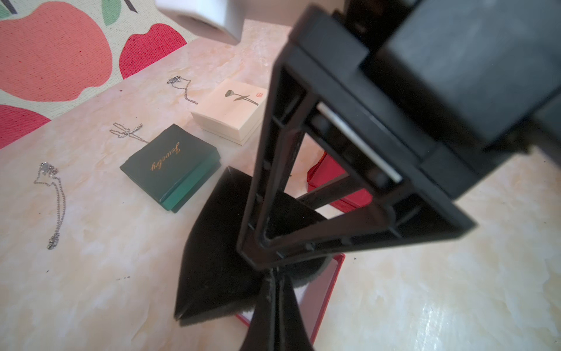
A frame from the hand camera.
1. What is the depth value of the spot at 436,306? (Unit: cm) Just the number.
17
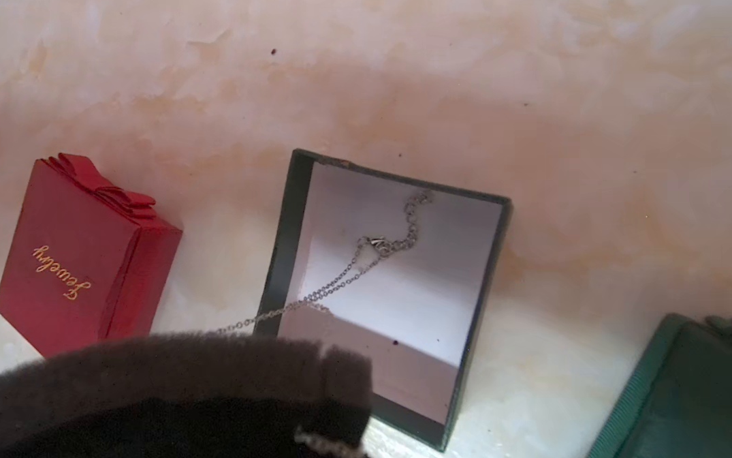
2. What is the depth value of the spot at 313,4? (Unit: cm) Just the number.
21
